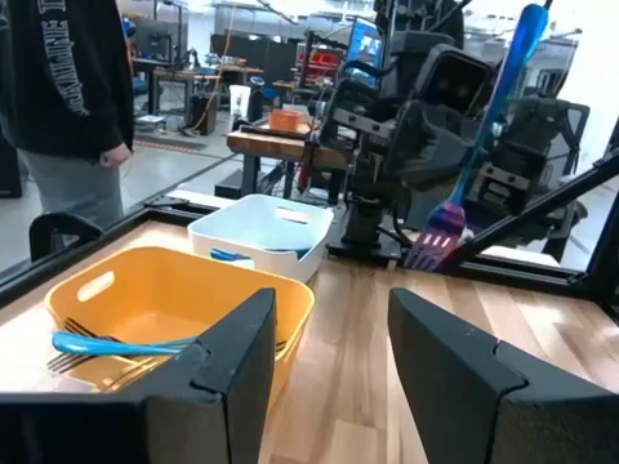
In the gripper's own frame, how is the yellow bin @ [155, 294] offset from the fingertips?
left 16.7cm / down 15.8cm / forward 30.4cm
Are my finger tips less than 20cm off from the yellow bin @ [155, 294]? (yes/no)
no
